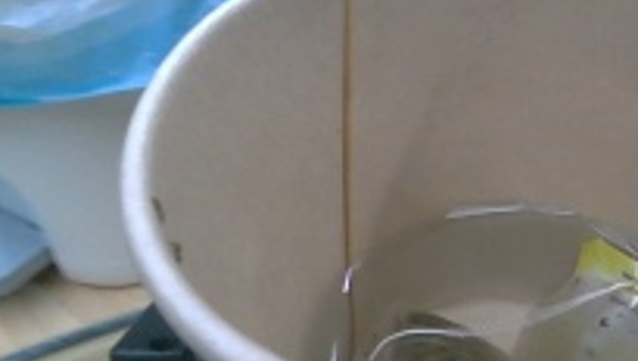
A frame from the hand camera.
What distance is the spot at 51,191 from the camera at? 295 millimeters
Report the depth difference of the spot at 126,281 with respect to the spot at 487,85. 231 millimeters
what is distance of the spot at 51,325 to the camera 332 millimeters
distance from the spot at 51,191 to the spot at 487,85? 231 millimeters
Estimate the camera's range to the spot at 546,126. 113 millimeters
Pick the farther one: the spot at 468,135 or the spot at 63,300. the spot at 63,300
Quick check: how far is the spot at 468,135 from the spot at 63,300? 274 millimeters
Please give distance of the spot at 51,325 from the spot at 546,126. 282 millimeters
